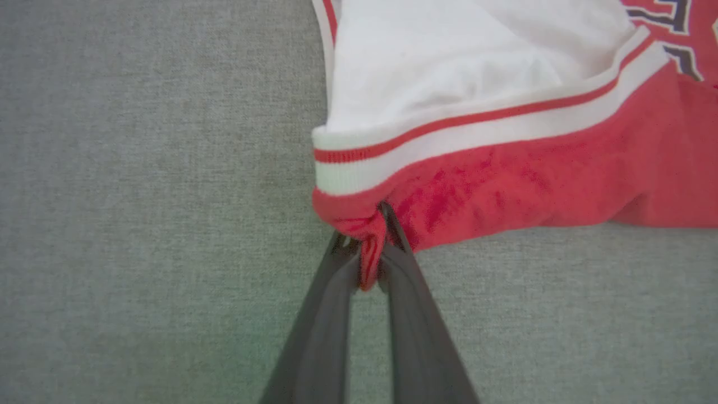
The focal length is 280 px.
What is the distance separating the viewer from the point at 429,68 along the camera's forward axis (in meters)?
0.107

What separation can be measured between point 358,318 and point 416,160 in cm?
6.5

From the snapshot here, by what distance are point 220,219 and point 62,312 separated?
0.246 feet

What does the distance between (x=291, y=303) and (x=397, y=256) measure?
0.052 metres

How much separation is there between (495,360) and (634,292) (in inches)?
2.62

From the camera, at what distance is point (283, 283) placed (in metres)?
0.107

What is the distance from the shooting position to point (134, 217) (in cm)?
10.9

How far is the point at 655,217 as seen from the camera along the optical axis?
0.109m

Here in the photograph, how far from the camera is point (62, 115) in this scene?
0.379 ft

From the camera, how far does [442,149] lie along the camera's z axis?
0.104m

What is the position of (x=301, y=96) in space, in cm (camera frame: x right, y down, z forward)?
(-2.4, -4.1, 11.7)

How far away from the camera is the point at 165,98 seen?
0.116m

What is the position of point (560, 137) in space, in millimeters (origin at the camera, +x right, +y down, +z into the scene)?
(81, -22, 107)

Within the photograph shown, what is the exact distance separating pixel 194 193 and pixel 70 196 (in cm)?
5.4

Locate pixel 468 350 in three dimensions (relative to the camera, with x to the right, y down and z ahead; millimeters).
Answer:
(44, 62, 105)

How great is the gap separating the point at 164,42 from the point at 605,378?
240 millimetres

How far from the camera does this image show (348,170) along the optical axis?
3.49 inches

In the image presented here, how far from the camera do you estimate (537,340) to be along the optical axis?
10.6 cm

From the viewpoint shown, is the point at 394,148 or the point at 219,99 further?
the point at 219,99
